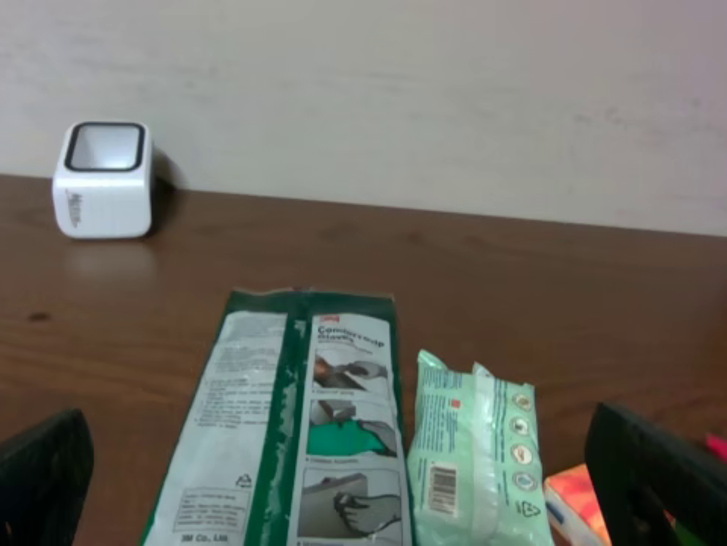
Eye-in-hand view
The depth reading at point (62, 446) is 84 mm.
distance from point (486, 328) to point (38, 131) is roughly 553 mm
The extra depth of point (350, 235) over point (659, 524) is 463 mm.
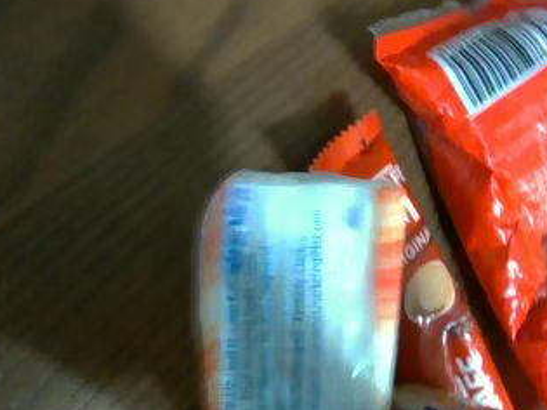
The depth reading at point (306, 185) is 76 mm.
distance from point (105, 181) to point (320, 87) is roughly 68 mm
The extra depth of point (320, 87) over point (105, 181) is 29 mm.
